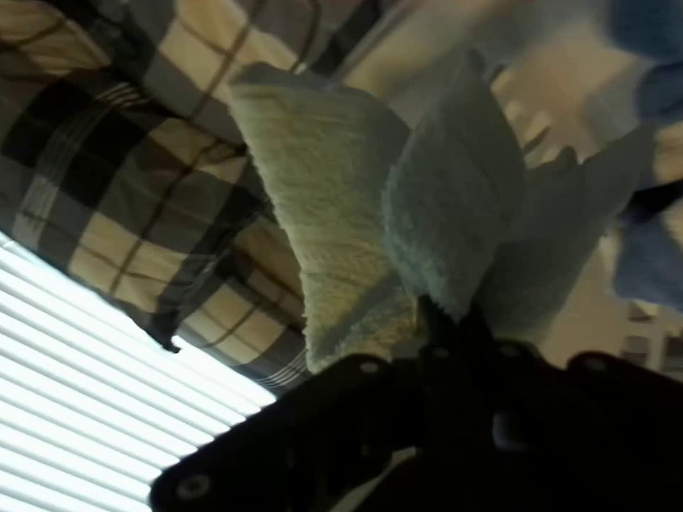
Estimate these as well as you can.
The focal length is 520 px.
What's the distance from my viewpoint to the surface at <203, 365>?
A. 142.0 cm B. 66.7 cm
A.

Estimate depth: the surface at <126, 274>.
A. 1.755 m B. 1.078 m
B.

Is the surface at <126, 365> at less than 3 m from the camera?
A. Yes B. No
A.

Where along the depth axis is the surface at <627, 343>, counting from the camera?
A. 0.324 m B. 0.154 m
A.

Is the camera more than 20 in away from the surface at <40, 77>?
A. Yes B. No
A.

